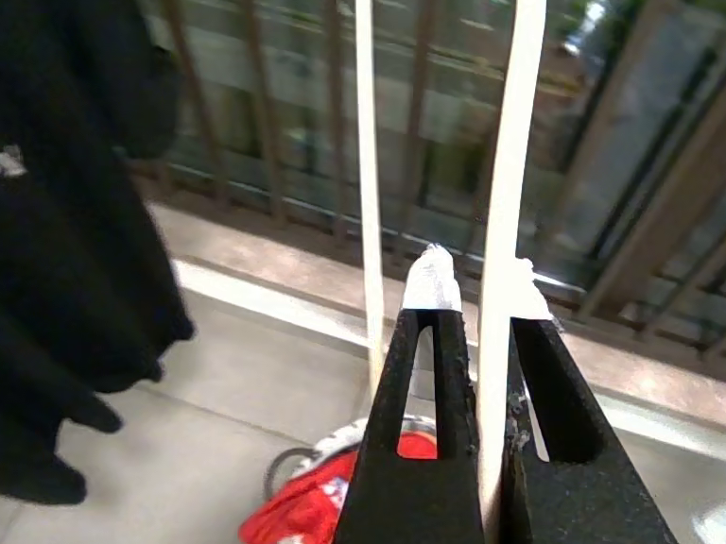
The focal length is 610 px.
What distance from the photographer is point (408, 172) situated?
3.443ft

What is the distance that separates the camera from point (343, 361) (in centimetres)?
143.9

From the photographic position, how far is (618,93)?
777 millimetres

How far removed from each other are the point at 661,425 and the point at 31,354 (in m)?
1.166

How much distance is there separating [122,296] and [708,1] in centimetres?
74.0

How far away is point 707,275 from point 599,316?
24.1cm

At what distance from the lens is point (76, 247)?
0.643 m

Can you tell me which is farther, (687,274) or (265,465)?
(265,465)

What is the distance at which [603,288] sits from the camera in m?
1.086

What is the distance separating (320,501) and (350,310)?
1.295ft

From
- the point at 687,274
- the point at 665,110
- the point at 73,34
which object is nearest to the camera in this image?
the point at 73,34

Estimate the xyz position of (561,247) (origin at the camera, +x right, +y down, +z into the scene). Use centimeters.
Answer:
(35.9, -4.5, 109.2)

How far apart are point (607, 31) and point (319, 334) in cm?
91.1

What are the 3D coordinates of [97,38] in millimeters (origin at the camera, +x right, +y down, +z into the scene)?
(-222, -197, 548)

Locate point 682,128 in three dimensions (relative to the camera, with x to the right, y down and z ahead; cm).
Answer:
(42.6, -19.2, 79.7)

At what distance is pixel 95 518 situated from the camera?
4.324 feet

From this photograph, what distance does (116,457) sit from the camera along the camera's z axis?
1376 mm

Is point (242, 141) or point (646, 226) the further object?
point (242, 141)

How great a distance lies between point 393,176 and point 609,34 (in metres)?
0.441

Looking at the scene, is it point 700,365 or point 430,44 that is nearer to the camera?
point 430,44

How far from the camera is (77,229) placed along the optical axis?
64.2 centimetres

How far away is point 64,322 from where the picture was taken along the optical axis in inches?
27.00

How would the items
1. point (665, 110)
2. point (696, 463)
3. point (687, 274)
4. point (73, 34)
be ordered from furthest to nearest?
point (696, 463) → point (687, 274) → point (665, 110) → point (73, 34)
